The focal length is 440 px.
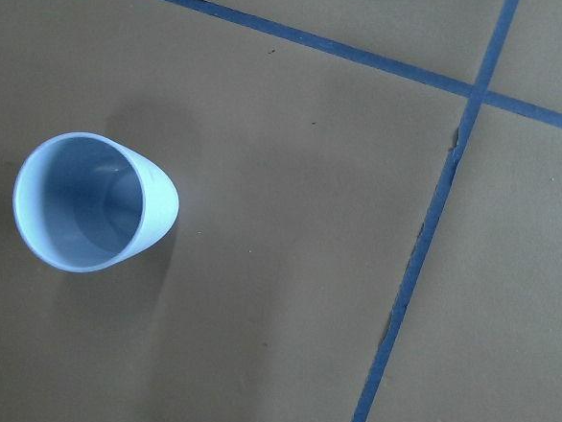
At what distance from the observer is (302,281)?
0.345 metres

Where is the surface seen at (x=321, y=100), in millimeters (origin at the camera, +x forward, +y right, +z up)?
(343, 32, 86)

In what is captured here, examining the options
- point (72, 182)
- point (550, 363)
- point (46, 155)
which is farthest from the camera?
point (550, 363)

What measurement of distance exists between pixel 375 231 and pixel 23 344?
0.982 feet

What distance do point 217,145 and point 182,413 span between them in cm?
21.5

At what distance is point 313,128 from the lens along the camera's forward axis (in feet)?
1.127

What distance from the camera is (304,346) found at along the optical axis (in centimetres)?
34.6

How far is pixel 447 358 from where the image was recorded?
33.9 cm

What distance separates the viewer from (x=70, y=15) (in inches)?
13.99

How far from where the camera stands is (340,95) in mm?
342

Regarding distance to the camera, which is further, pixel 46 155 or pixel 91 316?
pixel 91 316

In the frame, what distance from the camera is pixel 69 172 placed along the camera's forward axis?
28.9 cm

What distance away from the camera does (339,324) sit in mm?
344

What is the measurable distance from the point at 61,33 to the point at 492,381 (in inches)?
17.11

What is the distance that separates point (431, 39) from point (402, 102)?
5.2cm

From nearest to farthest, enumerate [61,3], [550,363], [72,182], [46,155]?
[46,155]
[72,182]
[550,363]
[61,3]

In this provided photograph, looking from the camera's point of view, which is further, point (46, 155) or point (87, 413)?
point (87, 413)

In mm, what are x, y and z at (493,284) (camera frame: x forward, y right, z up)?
(336, 159, -55)

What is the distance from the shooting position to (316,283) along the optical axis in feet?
1.131

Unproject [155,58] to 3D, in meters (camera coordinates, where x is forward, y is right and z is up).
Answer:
(0.351, -0.100, 0.122)

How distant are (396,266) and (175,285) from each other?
174 mm

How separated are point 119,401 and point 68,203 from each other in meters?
0.170

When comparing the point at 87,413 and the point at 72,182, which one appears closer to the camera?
the point at 72,182
